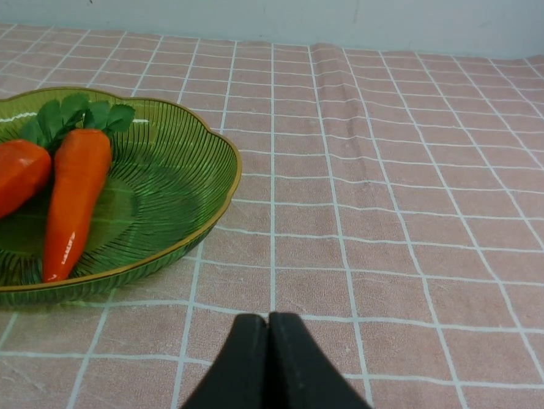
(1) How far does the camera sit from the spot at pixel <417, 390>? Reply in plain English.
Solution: 0.286 metres from the camera.
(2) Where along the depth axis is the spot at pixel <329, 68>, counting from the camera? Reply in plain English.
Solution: It's roughly 0.642 metres from the lens.
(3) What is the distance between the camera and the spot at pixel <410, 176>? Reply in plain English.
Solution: It's about 0.460 metres away.
